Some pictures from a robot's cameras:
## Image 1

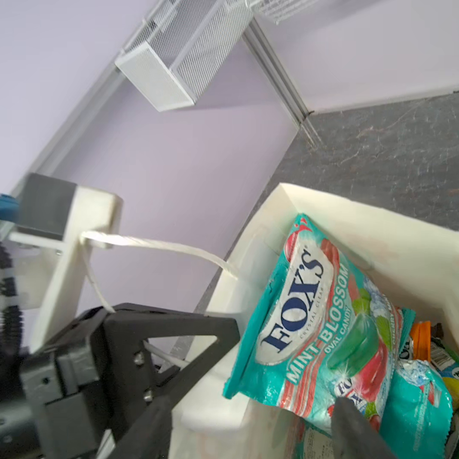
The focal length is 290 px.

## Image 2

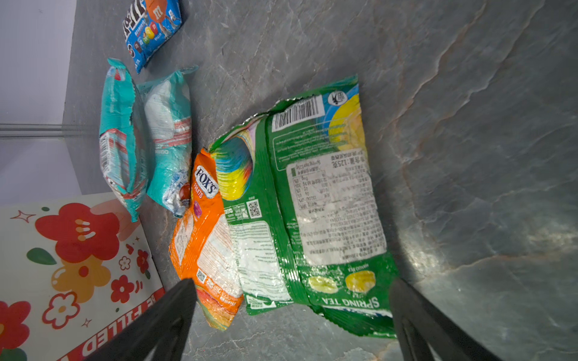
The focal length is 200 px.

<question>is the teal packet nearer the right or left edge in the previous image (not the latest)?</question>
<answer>right</answer>
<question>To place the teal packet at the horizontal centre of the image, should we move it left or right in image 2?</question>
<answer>right</answer>
